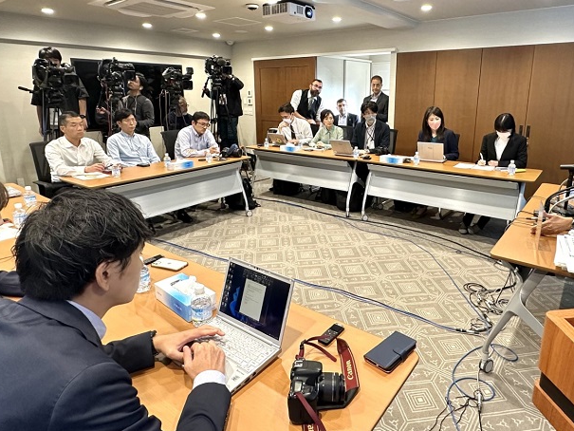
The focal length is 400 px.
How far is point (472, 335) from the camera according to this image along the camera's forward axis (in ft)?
8.09

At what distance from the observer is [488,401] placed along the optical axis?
75.5 inches

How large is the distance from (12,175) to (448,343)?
23.2 ft

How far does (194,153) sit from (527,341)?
4.17m

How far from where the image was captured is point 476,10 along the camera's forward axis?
521 centimetres

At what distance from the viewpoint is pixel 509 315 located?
1.98 metres

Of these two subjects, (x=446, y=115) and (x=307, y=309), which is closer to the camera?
(x=307, y=309)

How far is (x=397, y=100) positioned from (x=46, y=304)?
21.5ft

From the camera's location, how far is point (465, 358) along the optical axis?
2250 mm

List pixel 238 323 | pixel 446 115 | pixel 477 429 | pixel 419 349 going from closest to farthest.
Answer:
pixel 238 323 < pixel 477 429 < pixel 419 349 < pixel 446 115

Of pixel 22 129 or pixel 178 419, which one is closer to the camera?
pixel 178 419

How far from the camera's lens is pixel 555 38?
4.94 meters

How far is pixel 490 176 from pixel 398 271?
136cm

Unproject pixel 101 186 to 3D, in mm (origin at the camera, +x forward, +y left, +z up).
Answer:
(3665, 1590, 245)

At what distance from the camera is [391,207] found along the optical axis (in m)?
5.43

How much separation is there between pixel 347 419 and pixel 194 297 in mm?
697

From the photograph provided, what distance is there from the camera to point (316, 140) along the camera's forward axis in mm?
6120

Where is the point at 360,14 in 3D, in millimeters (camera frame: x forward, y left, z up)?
(5351, -1003, 2674)

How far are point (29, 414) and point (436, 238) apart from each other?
4065mm

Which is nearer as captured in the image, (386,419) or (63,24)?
(386,419)

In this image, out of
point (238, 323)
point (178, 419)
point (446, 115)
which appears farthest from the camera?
point (446, 115)

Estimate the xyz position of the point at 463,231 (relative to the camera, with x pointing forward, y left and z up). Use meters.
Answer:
(4.33, -2.02, -0.18)

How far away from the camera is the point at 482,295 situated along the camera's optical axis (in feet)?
9.67
